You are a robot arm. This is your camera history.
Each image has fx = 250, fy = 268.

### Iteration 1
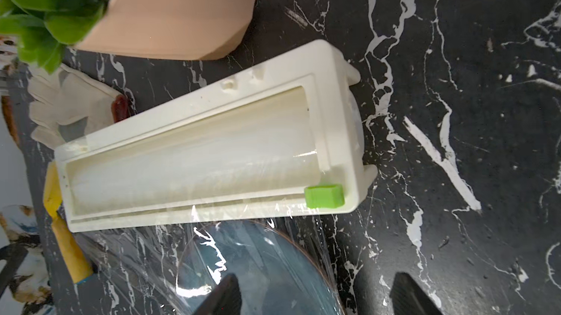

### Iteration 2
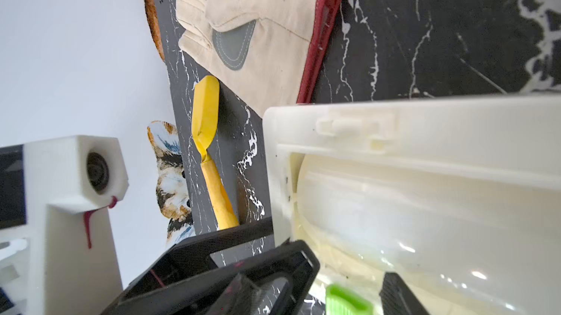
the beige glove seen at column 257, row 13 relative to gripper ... Left 6 centimeters, up 8 centimeters, forward 18 centimeters.
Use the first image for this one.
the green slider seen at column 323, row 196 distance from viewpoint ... 14 centimeters.
